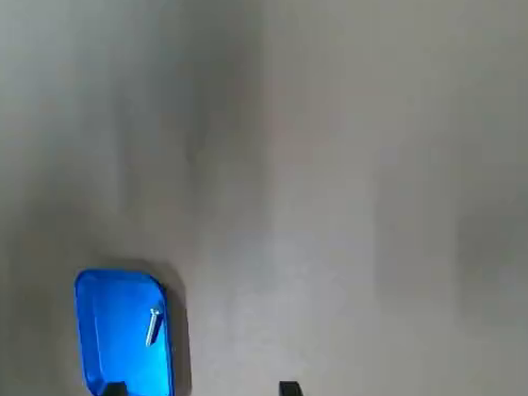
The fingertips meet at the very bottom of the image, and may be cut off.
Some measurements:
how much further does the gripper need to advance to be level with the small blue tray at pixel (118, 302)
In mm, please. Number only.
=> 155
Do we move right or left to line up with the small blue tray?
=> left
